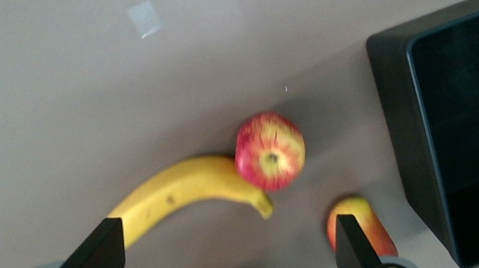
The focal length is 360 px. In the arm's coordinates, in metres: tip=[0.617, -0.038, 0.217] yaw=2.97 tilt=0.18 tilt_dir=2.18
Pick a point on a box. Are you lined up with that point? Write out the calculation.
Box: at (474, 130)
Going straight down, the gripper lands at: (218, 103)
Offset right in the image ≈ 0.306 m
Offset up in the image ≈ -0.051 m
Image right, in the arm's axes = (cos(yaw), sin(yaw)) = (cos(2.97), sin(2.97)) = (-0.985, 0.171)
Image up, in the arm's axes = (-sin(yaw), cos(yaw)) = (-0.171, -0.985)
Move = offset right × image right + offset up × image up = 0.306 × (-0.985, 0.171) + (-0.051) × (-0.171, -0.985) = (-0.293, 0.103) m
New position = tip + move = (0.617, -0.038) + (-0.293, 0.103) = (0.324, 0.065) m
Distance to move = √((-0.293)² + 0.103²) = 0.311 m
Lined up (within 0.02 m)? 0.311 ≥ 0.02, so no
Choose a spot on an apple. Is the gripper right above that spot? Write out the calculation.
Apple: at (271, 152)
Going straight down, the gripper lands at: (218, 103)
Offset right in the image ≈ 0.045 m
Offset up in the image ≈ -0.034 m
Image right, in the arm's axes = (cos(yaw), sin(yaw)) = (cos(2.97), sin(2.97)) = (-0.985, 0.171)
Image up, in the arm's axes = (-sin(yaw), cos(yaw)) = (-0.171, -0.985)
Move = offset right × image right + offset up × image up = 0.045 × (-0.985, 0.171) + (-0.034) × (-0.171, -0.985) = (-0.039, 0.041) m
New position = tip + move = (0.617, -0.038) + (-0.039, 0.041) = (0.578, 0.003) m
Distance to move = √((-0.039)² + 0.041²) = 0.057 m
Lined up (within 0.02 m)? 0.057 ≥ 0.02, so no
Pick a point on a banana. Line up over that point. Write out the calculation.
Banana: at (179, 196)
Going straight down, the gripper lands at: (218, 103)
Offset right in the image ≈ -0.043 m
Offset up in the image ≈ -0.084 m
Image right, in the arm's axes = (cos(yaw), sin(yaw)) = (cos(2.97), sin(2.97)) = (-0.985, 0.171)
Image up, in the arm's axes = (-sin(yaw), cos(yaw)) = (-0.171, -0.985)
Move = offset right × image right + offset up × image up = -0.043 × (-0.985, 0.171) + (-0.084) × (-0.171, -0.985) = (0.057, 0.075) m
New position = tip + move = (0.617, -0.038) + (0.057, 0.075) = (0.674, 0.037) m
Distance to move = √(0.057² + 0.075²) = 0.094 m
Lined up before the move (within 0.02 m)? 0.094 ≥ 0.02, so no
